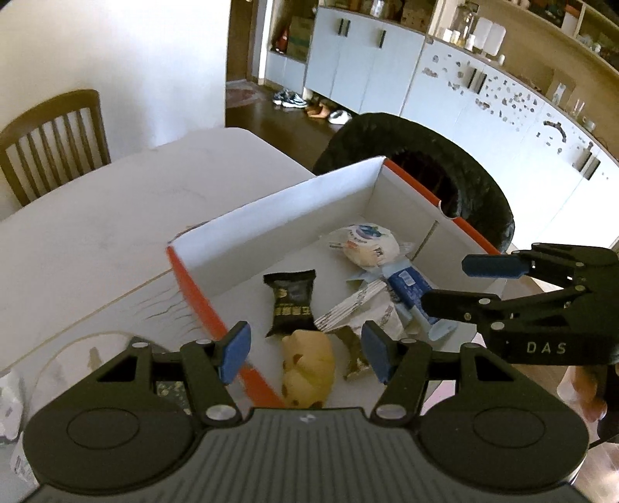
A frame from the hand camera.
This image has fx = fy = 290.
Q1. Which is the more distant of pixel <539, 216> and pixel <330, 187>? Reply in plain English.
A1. Probably pixel <539, 216>.

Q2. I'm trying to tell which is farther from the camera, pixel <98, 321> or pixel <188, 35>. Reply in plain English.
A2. Pixel <188, 35> is more distant.

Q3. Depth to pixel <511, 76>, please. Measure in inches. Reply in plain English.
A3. The camera is 41.6 inches from pixel <511, 76>.

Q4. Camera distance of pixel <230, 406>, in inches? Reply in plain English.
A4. It's 2.4 inches away.

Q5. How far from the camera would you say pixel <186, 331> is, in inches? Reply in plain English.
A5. Roughly 10.9 inches.

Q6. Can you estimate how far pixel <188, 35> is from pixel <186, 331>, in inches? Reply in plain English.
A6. My estimate is 43.5 inches.

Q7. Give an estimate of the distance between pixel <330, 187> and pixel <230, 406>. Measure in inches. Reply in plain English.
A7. About 11.0 inches, straight-line.

